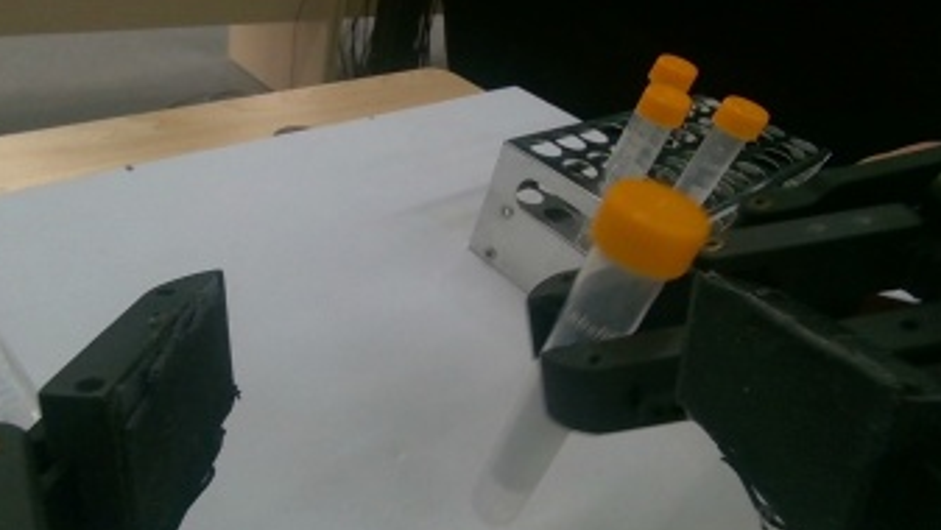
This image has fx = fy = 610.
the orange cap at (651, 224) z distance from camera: 115 mm
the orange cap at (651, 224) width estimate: 20 mm
